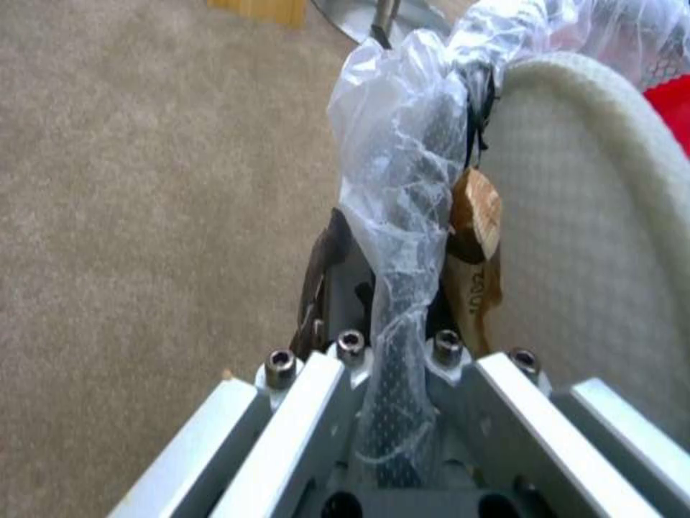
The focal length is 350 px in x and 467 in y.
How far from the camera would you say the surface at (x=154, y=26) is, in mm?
Looks like 739 mm.

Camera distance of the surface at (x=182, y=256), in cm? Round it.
49 cm, roughly.

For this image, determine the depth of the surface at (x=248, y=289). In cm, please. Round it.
Approximately 49 cm.

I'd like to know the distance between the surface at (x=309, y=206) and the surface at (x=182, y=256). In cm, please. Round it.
approx 22 cm

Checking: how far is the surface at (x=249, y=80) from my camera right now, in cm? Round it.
75 cm.

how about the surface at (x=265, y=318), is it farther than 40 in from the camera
no

